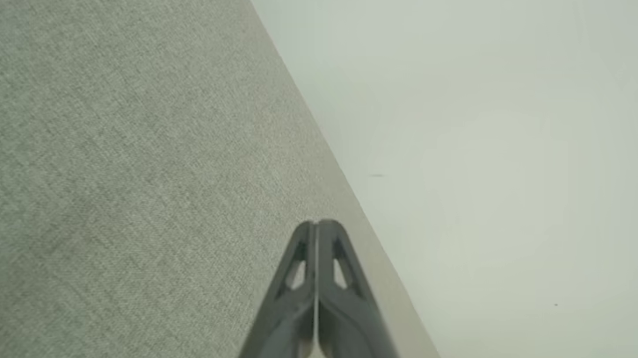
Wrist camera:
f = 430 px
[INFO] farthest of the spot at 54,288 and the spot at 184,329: the spot at 184,329
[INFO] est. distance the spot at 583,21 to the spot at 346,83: 311 mm
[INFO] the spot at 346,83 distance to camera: 607 mm
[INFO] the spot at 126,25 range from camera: 242 mm
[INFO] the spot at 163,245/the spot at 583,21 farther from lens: the spot at 583,21
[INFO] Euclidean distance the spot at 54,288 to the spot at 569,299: 837 mm
